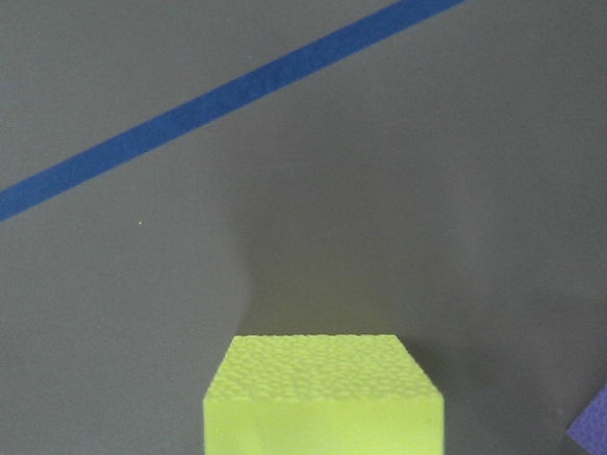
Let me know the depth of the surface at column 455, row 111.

About 180 millimetres

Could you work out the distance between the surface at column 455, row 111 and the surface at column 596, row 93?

About 53 millimetres

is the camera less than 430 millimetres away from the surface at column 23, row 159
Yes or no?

Yes

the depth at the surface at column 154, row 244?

About 181 millimetres

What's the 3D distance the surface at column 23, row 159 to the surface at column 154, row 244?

About 57 millimetres

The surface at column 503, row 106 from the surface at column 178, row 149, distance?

About 122 millimetres

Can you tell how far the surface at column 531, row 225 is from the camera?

About 183 millimetres

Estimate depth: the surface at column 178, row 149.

About 179 millimetres

